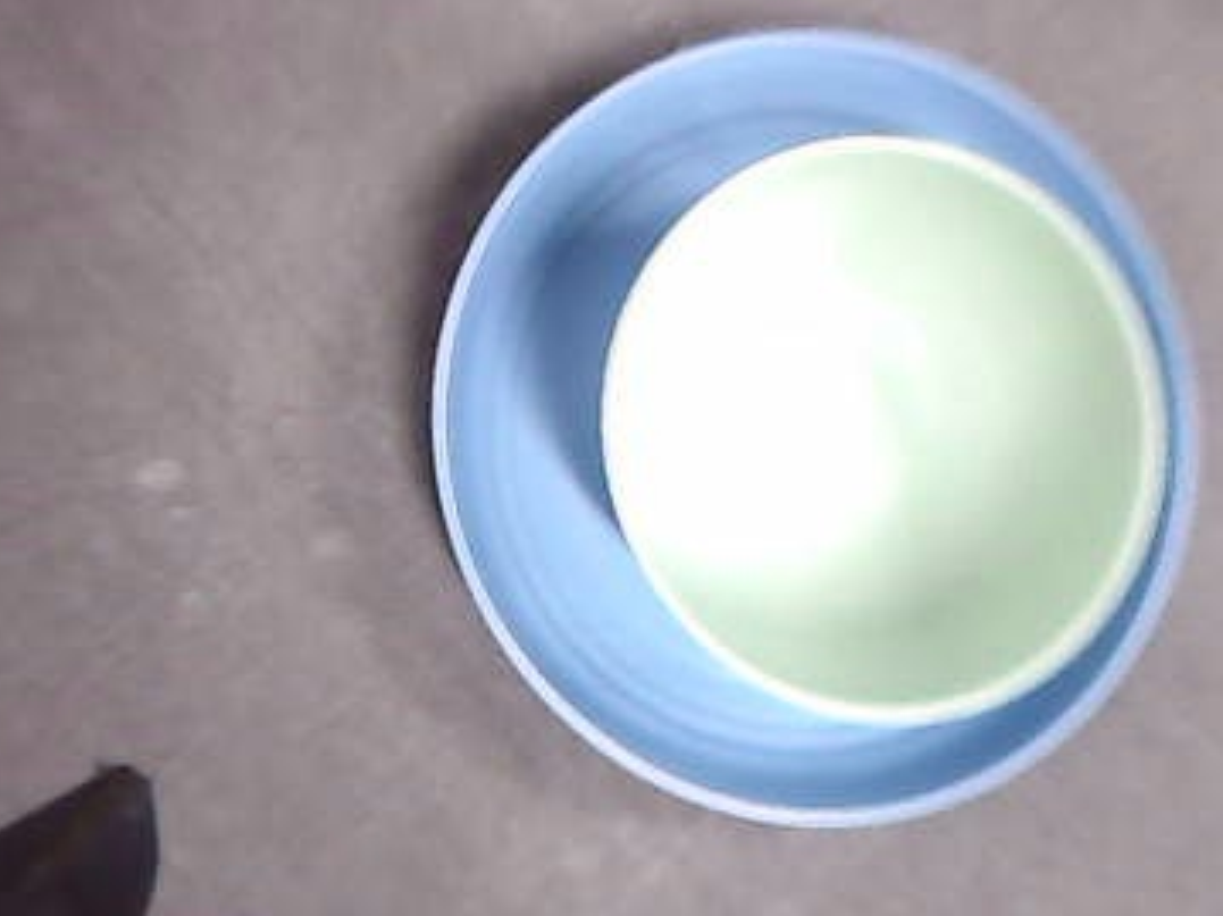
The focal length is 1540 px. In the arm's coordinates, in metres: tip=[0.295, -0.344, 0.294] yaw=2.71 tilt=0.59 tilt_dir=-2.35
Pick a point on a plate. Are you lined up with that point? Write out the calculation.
Plate: pixel (533, 430)
Where the gripper would land: (497, 762)
Offset right in the picture ≈ 0.006 m
Offset up in the picture ≈ 0.081 m
Picture right, in the arm's axes = (cos(yaw), sin(yaw)) = (cos(2.71), sin(2.71)) = (-0.908, 0.418)
Picture up, in the arm's axes = (-sin(yaw), cos(yaw)) = (-0.418, -0.908)
Move = offset right * picture right + offset up * picture up = 0.006 * (-0.908, 0.418) + 0.081 * (-0.418, -0.908) = (-0.039, -0.071) m
Target = tip + move = (0.295, -0.344) + (-0.039, -0.071) = (0.256, -0.415) m
Length of the move = sqrt((-0.039)^2 + (-0.071)^2) = 0.081 m
Lined up (within 0.02 m)? 0.081 >= 0.02, so no
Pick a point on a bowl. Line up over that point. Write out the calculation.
Bowl: pixel (887, 420)
Where the gripper would land: (497, 762)
Offset right in the picture ≈ 0.100 m
Offset up in the picture ≈ 0.088 m
Picture right, in the arm's axes = (cos(yaw), sin(yaw)) = (cos(2.71), sin(2.71)) = (-0.908, 0.418)
Picture up, in the arm's axes = (-sin(yaw), cos(yaw)) = (-0.418, -0.908)
Move = offset right * picture right + offset up * picture up = 0.100 * (-0.908, 0.418) + 0.088 * (-0.418, -0.908) = (-0.128, -0.038) m
Target = tip + move = (0.295, -0.344) + (-0.128, -0.038) = (0.167, -0.382) m
Length of the move = sqrt((-0.128)^2 + (-0.038)^2) = 0.134 m
Lined up before the move (within 0.02 m)? 0.134 >= 0.02, so no
